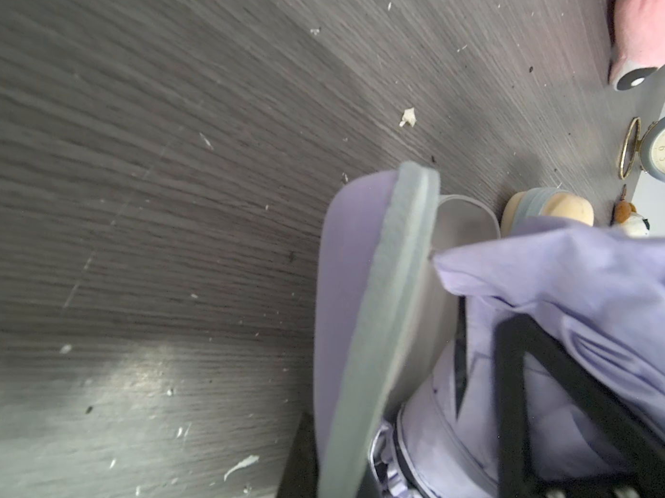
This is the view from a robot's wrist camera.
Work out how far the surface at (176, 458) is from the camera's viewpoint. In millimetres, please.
Looks like 119 millimetres.
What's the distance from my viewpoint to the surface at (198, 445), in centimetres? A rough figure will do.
12 centimetres.
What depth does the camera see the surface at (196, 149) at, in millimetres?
Close to 100 millimetres.
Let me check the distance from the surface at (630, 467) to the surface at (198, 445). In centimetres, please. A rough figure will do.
approx 15 centimetres
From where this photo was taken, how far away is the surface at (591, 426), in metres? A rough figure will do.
Around 0.11 metres.
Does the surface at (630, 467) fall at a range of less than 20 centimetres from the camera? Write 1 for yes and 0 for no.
1
